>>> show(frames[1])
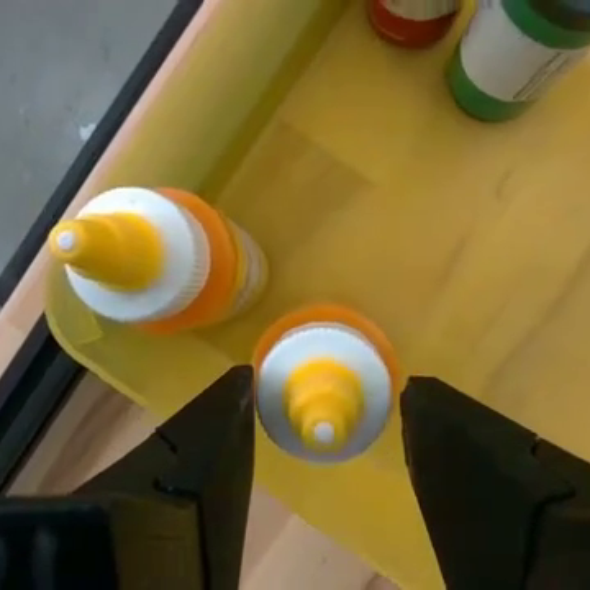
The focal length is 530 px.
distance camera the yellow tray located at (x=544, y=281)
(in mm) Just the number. 194
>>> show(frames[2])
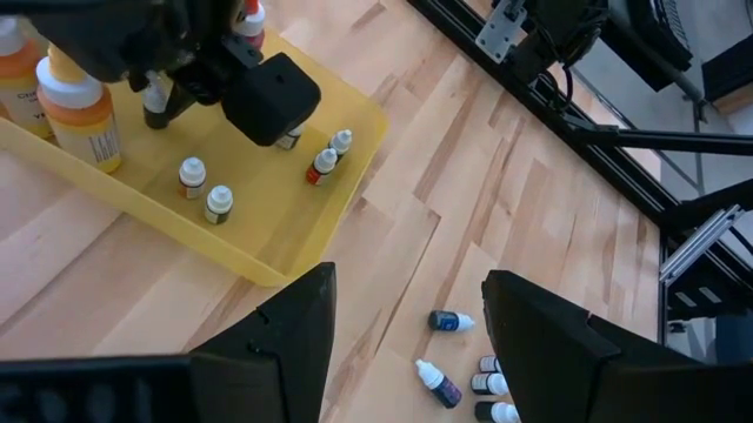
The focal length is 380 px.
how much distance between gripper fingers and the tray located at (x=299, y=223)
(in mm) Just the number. 248
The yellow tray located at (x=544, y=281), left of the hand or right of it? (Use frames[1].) right
